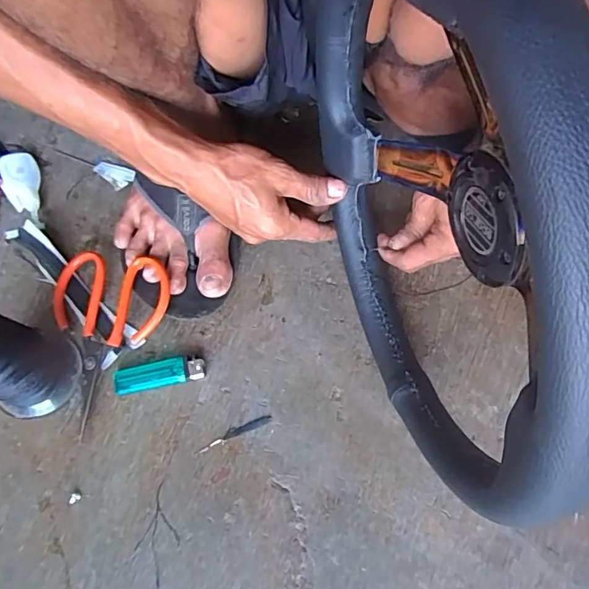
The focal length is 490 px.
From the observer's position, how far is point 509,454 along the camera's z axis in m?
0.224

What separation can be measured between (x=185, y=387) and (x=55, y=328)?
0.453 ft

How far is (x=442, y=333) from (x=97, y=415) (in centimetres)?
32.4

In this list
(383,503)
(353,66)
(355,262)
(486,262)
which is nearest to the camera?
(486,262)

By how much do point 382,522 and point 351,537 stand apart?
0.029 meters

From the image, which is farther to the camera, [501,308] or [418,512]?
[501,308]

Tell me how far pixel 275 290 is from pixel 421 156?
188 millimetres

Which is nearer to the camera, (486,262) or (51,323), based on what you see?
(486,262)

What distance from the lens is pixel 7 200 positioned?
0.538m

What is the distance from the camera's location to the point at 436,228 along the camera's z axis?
0.428 metres

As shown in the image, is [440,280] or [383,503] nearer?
[383,503]

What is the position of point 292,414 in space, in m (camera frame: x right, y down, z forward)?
(0.000, 0.109, 0.435)

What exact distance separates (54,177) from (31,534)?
1.162ft

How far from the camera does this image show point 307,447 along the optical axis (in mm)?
425

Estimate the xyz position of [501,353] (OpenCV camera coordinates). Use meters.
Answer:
(0.197, 0.057, 0.449)

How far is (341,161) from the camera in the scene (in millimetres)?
418

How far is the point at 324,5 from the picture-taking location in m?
0.324

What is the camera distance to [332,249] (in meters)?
0.499

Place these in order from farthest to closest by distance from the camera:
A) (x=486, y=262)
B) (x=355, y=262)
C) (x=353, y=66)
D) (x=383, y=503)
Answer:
(x=355, y=262), (x=383, y=503), (x=353, y=66), (x=486, y=262)

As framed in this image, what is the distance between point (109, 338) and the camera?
44.9cm

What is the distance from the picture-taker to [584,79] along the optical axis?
0.451 ft

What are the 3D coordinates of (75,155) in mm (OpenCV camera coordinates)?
(-233, -147, 559)

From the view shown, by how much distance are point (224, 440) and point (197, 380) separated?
60mm
